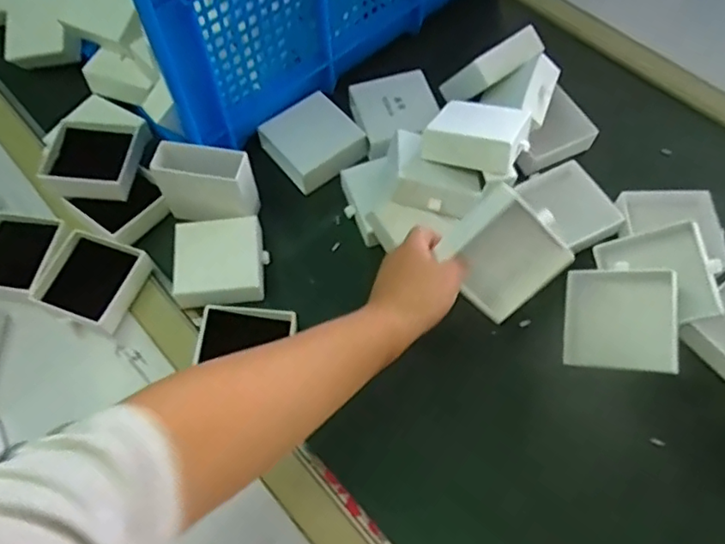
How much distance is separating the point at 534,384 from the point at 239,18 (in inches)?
18.45

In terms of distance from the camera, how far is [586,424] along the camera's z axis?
22.18 inches

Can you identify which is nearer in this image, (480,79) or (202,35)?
(202,35)

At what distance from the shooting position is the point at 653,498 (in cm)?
52.7

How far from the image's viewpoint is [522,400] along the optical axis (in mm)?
580

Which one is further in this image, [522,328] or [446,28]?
[446,28]

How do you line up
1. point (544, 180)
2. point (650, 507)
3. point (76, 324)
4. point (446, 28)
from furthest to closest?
1. point (446, 28)
2. point (544, 180)
3. point (76, 324)
4. point (650, 507)

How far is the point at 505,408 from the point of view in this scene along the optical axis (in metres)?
0.579

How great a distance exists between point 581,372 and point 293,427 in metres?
0.310

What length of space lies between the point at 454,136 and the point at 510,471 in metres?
0.328

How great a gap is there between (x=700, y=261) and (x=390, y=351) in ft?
1.015

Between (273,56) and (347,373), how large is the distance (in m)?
0.404

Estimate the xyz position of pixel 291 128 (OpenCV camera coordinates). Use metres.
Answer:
(-0.089, -0.179, 0.726)

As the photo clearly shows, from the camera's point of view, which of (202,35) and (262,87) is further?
(262,87)

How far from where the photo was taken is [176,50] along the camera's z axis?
538 millimetres

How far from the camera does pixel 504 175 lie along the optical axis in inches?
22.75

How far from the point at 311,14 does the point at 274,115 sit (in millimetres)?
122

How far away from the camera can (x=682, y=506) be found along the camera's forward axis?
517 mm

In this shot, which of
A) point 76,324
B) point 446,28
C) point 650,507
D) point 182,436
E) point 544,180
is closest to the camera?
point 182,436

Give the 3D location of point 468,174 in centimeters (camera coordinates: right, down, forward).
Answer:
(10.7, -9.9, 60.0)

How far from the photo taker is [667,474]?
53.1 cm

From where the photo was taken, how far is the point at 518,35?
2.223 ft

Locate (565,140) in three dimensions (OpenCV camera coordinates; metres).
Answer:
(0.230, -0.149, 0.674)
